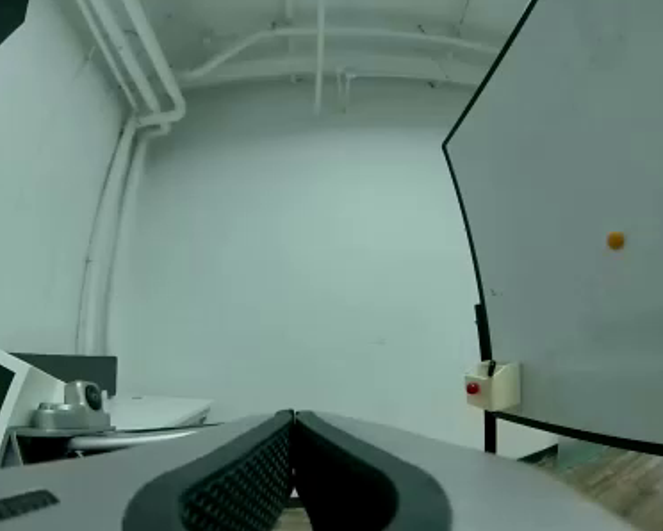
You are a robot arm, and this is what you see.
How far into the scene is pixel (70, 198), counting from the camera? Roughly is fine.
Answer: 120 cm
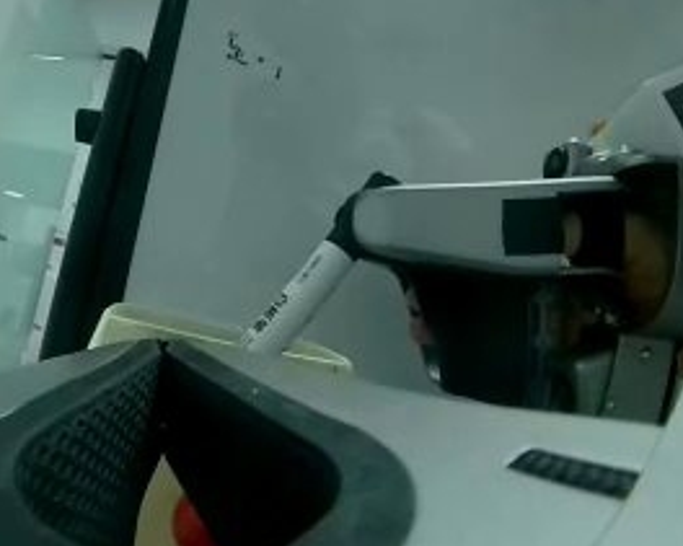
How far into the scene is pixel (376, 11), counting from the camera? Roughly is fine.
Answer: 31 cm
